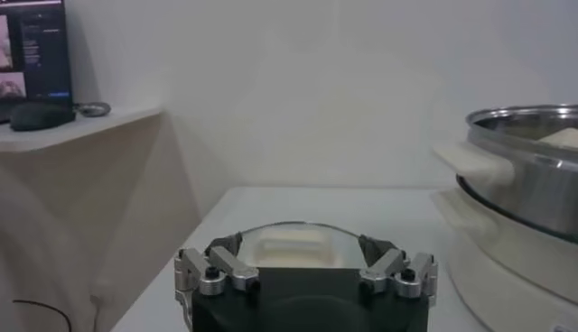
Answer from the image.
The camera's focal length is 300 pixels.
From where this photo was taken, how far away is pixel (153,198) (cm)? 80.7 cm.
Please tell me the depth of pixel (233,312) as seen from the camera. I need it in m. 0.130 m.
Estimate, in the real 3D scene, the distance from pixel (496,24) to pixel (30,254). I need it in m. 1.397 m.
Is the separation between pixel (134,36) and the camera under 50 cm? No.
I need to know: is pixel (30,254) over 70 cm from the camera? Yes.
